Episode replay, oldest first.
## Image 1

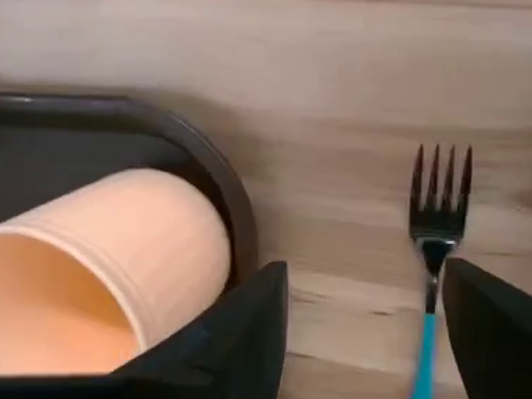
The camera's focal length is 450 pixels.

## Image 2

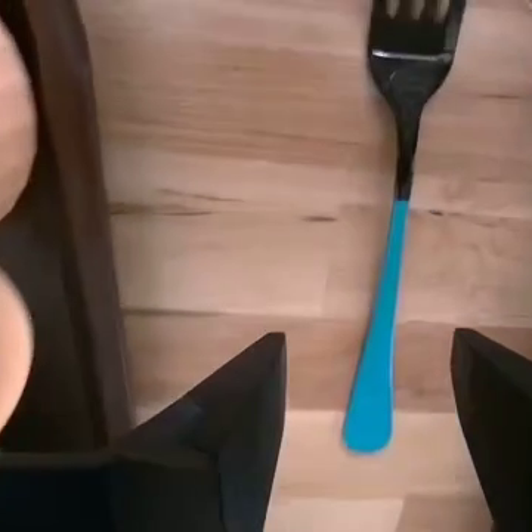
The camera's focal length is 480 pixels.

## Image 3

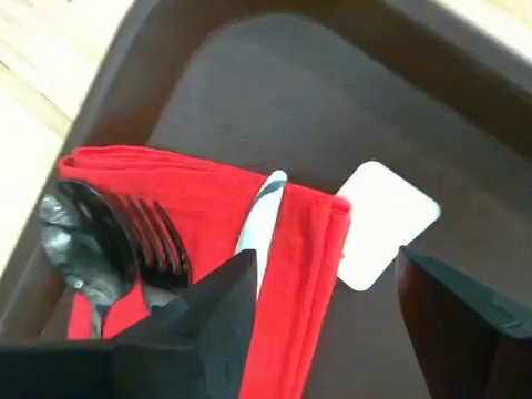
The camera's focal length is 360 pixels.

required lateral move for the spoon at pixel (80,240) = left
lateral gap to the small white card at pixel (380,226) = right: 2.5 centimetres
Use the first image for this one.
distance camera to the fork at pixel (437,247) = 21.3 centimetres
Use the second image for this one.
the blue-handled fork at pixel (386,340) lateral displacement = right: 1.2 centimetres
